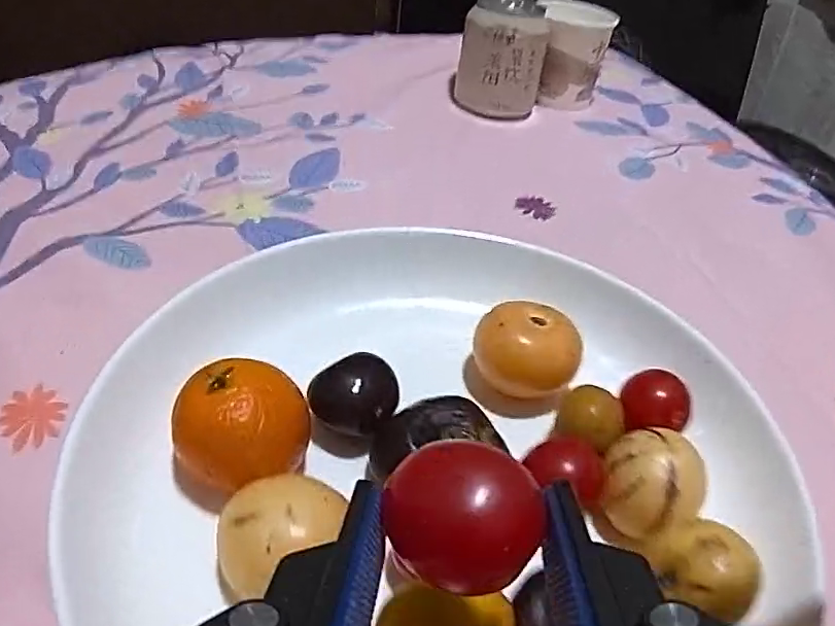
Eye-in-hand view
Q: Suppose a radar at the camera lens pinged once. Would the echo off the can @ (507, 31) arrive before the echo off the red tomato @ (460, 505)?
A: no
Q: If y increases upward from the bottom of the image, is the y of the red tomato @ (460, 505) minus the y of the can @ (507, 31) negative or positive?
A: negative
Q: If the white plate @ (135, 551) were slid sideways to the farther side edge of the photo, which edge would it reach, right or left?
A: right
